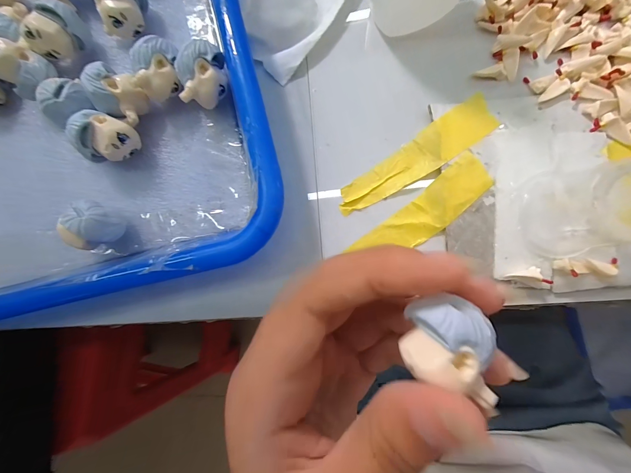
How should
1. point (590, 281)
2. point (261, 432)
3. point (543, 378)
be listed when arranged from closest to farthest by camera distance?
point (261, 432) → point (590, 281) → point (543, 378)

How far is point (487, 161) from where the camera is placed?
0.420 feet

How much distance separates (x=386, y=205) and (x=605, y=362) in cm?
100.2

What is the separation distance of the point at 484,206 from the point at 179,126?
0.159m

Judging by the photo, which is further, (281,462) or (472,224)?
(472,224)

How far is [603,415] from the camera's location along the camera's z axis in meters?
0.249

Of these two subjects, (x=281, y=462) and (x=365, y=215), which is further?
(x=365, y=215)

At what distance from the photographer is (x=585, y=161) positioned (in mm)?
121

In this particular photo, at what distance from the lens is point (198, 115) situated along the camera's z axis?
144 millimetres

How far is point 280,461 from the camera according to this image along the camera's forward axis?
3.06 inches

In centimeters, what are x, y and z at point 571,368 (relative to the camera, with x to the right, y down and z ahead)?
(24.0, 12.4, 25.6)

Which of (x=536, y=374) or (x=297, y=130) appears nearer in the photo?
(x=297, y=130)

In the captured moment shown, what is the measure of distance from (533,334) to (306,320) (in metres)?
0.296

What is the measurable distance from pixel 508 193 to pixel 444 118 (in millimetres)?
46

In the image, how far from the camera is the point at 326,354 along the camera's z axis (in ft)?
0.319

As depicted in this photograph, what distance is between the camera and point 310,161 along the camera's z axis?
143 millimetres

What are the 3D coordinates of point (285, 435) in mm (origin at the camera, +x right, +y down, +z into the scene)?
(-9, 57, 78)

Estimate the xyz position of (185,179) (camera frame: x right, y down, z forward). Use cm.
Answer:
(-6.8, -3.0, 14.2)

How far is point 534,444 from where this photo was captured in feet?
0.700

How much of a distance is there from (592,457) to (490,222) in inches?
9.45

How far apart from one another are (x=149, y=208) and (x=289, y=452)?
12.7cm

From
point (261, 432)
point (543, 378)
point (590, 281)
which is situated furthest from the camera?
point (543, 378)

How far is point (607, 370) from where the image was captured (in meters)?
0.719
